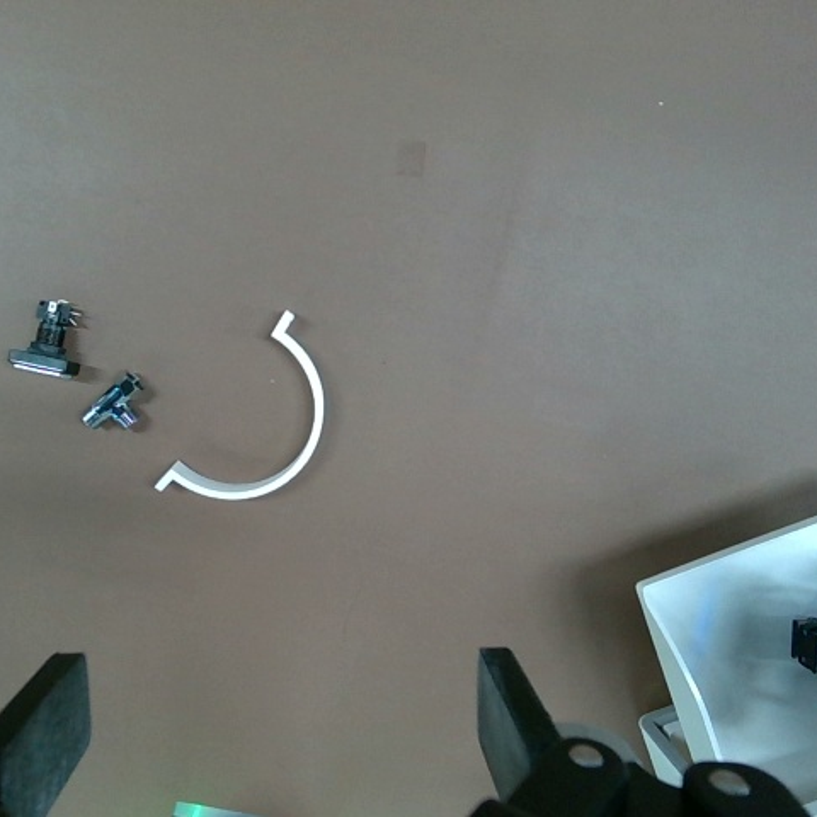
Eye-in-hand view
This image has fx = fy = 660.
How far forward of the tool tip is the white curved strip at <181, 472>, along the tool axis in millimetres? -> Approx. 424 millimetres.
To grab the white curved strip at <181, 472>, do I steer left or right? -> Looks like left.
